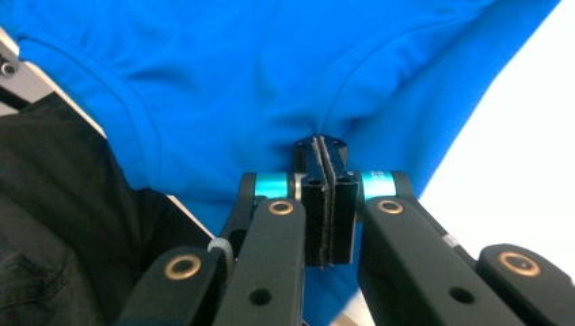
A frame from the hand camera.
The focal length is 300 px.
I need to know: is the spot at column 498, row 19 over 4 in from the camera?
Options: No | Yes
Yes
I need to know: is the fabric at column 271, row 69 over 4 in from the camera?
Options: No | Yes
Yes
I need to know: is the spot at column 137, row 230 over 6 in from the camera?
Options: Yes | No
Yes
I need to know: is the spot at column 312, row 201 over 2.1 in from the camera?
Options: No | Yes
Yes
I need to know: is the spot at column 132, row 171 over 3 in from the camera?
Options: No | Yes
Yes
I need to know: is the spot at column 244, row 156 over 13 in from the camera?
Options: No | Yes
No
